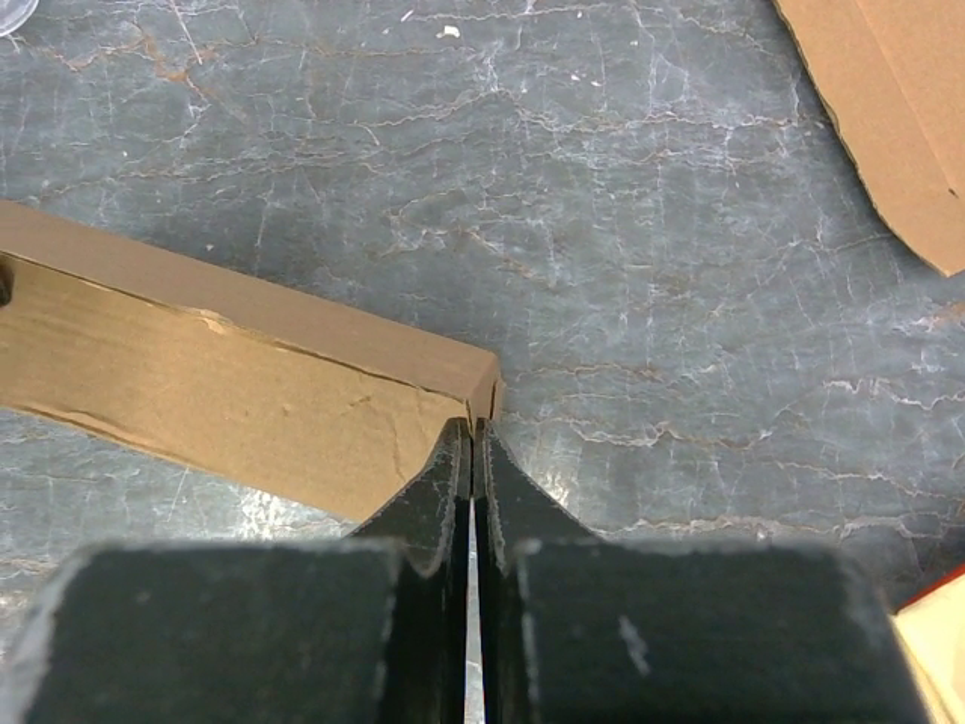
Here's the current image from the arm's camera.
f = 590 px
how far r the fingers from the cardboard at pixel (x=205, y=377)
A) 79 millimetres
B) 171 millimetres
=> A
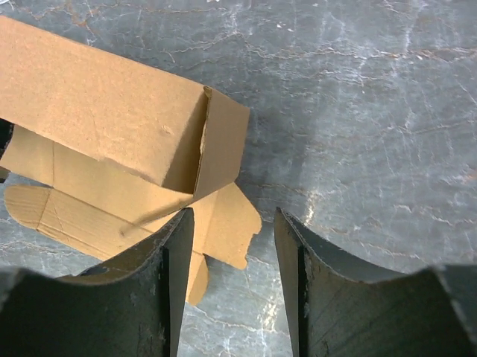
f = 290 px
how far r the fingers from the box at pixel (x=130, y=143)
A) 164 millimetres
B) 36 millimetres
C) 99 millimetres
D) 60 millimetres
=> D
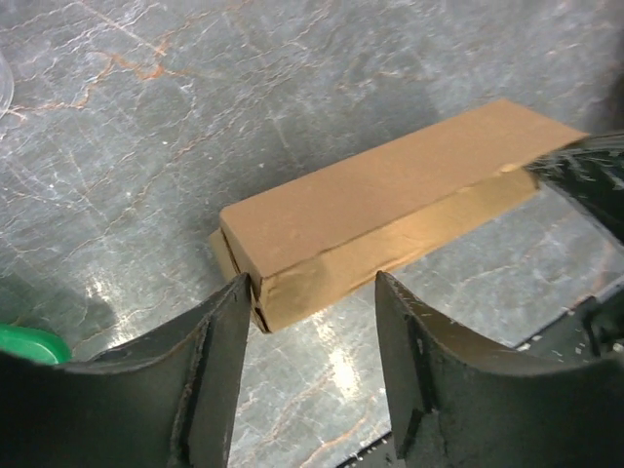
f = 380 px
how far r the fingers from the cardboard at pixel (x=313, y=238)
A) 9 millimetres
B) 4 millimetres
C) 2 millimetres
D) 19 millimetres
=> D
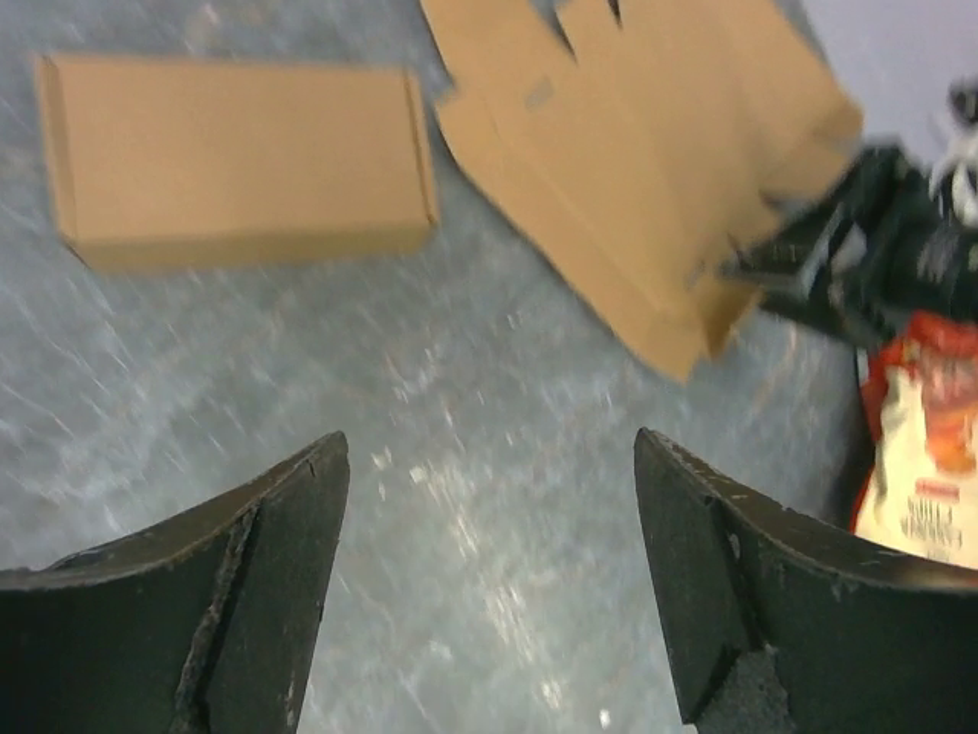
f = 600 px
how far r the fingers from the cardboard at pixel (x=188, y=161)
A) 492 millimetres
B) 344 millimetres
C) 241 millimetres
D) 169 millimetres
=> C
